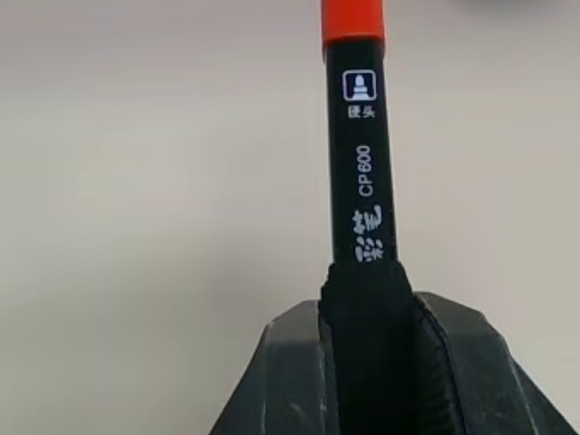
**Question:** I need the actual distance from the slim red-capped black marker located at (x=358, y=136) to the spot at (x=330, y=29), not the on-screen one. (in centimetres) Roughly is fine. Answer in a sentence.
**Answer:** Taking depth into account, the slim red-capped black marker located at (x=358, y=136) and the spot at (x=330, y=29) are 2cm apart.

**Question:** Need to know the nearer one: the spot at (x=330, y=29) or the spot at (x=375, y=366). Answer in a sentence.
**Answer:** Of the spot at (x=330, y=29) and the spot at (x=375, y=366), the one in front from the camera's view is the spot at (x=375, y=366).

**Question:** does the slim red-capped black marker located at (x=358, y=136) sit further than 4cm away from the lens
Write 1 for yes and 0 for no.
**Answer:** 1

**Question:** Does the spot at (x=291, y=354) sit beyond the 12cm mark from the camera? Write 1 for yes and 0 for no.
**Answer:** 0

**Question:** Distance between the spot at (x=375, y=366) and the spot at (x=390, y=296) please
(in centimetres) Roughly is fine. Answer in a sentence.
**Answer:** The estimated distance from the spot at (x=390, y=296) to the spot at (x=375, y=366) is 1cm.

